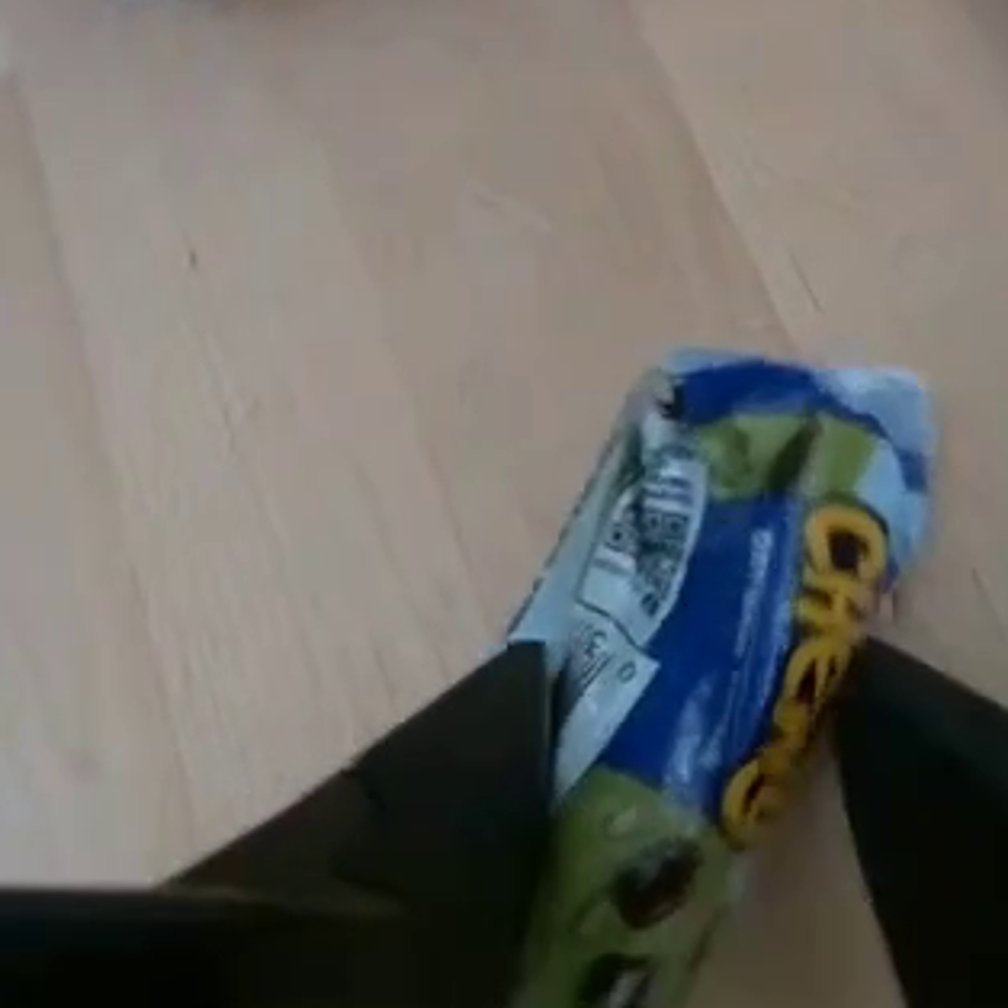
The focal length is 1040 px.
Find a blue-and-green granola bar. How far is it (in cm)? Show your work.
Position in the image: (768, 537)
Edge pixels: (524, 960), (828, 369)
Span in the image = √((828 − 524)² + (960 − 369)²) = 665 px
Physical span ≈ 6.1 cm
Distance = focal length × physical span / span in the image = 1040 × 6.1 / 665 = 9.5 cm
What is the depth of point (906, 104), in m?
0.123
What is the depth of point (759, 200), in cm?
12.6
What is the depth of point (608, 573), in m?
0.098
